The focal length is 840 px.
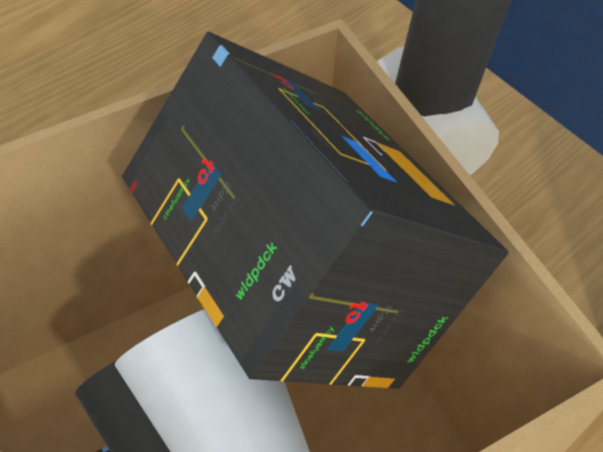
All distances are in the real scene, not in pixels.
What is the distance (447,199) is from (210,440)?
0.16 m

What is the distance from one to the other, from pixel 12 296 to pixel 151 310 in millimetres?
121

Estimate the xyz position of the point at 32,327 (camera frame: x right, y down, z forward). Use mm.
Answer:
(-184, 69, 575)

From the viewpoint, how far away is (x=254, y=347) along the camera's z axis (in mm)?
345

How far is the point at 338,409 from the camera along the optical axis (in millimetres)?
594

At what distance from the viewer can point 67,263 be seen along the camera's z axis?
53.9 cm

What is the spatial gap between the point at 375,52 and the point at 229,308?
1.591 ft

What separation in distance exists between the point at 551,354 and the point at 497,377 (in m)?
0.07

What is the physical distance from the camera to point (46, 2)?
812mm

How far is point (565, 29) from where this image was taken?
68.76 inches

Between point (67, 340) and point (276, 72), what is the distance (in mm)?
296

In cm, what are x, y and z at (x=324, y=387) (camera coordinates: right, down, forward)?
(1.7, 11.6, 60.3)

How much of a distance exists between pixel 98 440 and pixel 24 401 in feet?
0.20

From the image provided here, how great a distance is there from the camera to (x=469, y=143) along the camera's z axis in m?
0.57

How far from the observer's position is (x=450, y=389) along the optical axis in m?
0.56

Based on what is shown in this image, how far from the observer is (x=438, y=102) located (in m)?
0.54

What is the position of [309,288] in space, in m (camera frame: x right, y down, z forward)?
(0.003, 0.024, 0.330)

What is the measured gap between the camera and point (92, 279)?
1.862ft
